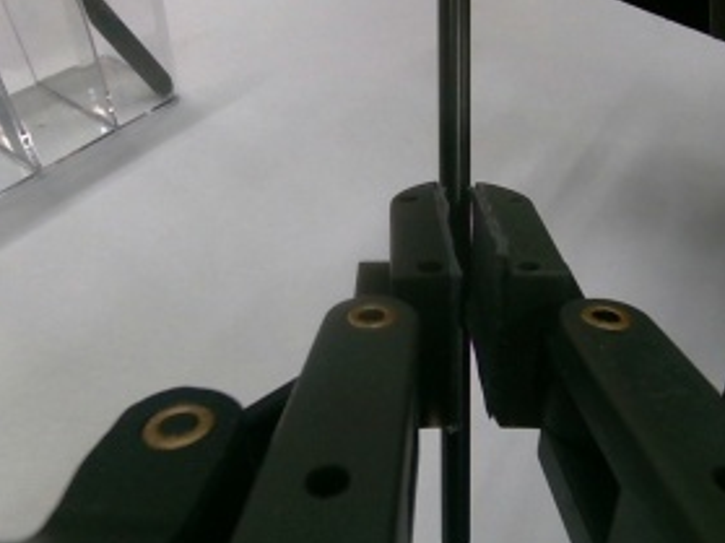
**Question:** Distance from camera to point column 203, row 94 minus distance to point column 245, row 471: what is it? In centimeters, please. Answer in JSON.
**Answer:** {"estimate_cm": 25.7}

**Question:** Distance from camera to point column 242, row 40 minus distance to point column 440, row 323: what is it? In centimeters, please. Answer in JSON.
**Answer:** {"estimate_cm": 27.6}

**Question:** Distance from camera to point column 489, row 94 minus distance to point column 619, row 198: what is it? In centimeters, please. Answer in JSON.
**Answer:** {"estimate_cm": 5.4}

